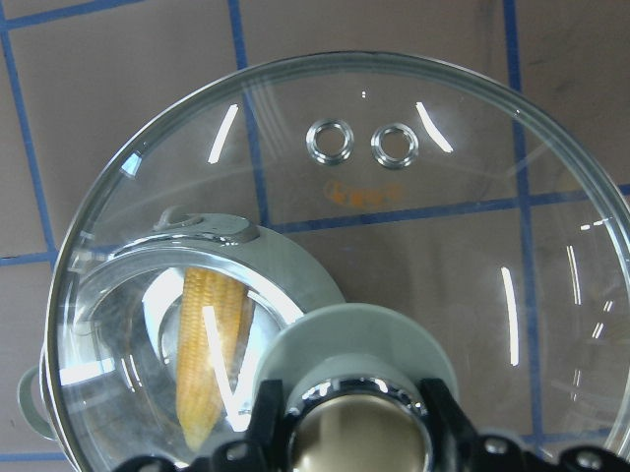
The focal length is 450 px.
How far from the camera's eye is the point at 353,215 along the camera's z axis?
0.435m

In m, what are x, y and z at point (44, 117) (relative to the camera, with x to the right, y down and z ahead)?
(-0.284, -0.119, 0.466)

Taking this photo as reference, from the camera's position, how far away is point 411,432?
12.5 cm

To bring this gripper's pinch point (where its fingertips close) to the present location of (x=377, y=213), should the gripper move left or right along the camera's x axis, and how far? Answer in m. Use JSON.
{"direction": "right", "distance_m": 0.043}

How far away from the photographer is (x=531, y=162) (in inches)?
15.95

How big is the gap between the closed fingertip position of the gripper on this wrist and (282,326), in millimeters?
93

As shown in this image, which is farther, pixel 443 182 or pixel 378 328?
pixel 443 182

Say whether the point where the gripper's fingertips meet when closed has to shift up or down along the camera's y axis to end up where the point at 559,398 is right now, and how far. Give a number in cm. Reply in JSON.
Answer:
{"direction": "down", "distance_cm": 9.2}

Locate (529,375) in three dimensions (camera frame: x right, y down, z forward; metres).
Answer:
(0.197, 0.135, 0.430)

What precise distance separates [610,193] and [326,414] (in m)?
0.145

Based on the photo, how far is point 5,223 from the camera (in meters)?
0.492

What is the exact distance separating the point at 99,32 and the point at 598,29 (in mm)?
459

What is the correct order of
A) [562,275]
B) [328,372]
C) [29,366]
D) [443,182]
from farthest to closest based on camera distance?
[29,366]
[443,182]
[562,275]
[328,372]

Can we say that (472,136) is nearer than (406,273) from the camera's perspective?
Yes

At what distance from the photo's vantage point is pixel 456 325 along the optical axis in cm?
44.0

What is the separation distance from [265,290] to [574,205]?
30.1 cm

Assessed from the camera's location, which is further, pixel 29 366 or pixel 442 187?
pixel 29 366

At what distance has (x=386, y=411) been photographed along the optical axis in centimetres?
12.7

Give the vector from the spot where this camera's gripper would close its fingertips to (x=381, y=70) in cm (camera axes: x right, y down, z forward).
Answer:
(1.3, -12.5, 2.2)

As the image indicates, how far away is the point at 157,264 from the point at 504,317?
0.336m

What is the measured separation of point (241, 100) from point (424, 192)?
0.865 feet

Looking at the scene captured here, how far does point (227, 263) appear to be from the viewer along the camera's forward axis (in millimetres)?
236

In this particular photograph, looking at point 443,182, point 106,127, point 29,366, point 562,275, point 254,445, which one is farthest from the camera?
point 29,366

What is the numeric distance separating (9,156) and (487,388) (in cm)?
54.6

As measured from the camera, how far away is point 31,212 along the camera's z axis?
0.486 metres

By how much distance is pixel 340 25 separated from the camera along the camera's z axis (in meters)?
0.414

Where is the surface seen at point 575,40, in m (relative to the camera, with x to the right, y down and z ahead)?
(0.219, -0.166, 0.390)
